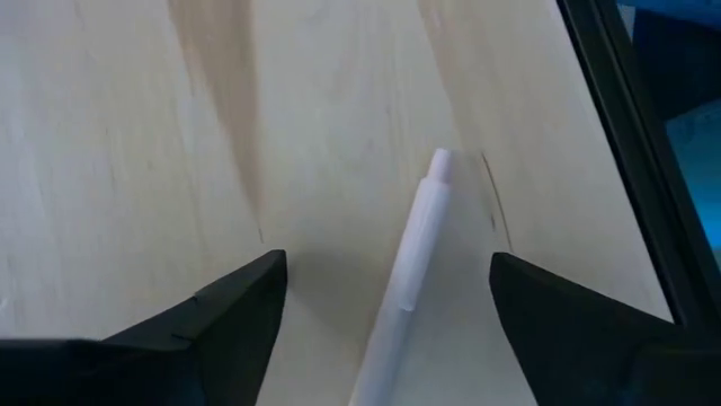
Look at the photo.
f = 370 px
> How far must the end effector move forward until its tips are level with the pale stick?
~0.9 cm
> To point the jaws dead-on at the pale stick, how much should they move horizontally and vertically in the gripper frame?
0.5 cm to the right; 1.0 cm down
